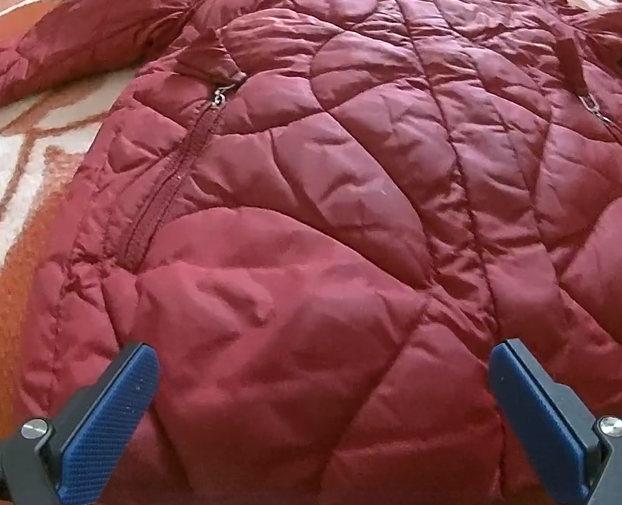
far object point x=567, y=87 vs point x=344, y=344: point x=567, y=87
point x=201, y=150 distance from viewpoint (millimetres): 225
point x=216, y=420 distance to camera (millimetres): 143
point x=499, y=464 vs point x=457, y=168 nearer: point x=499, y=464
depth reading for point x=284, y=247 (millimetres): 184
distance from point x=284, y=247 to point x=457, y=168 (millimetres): 100
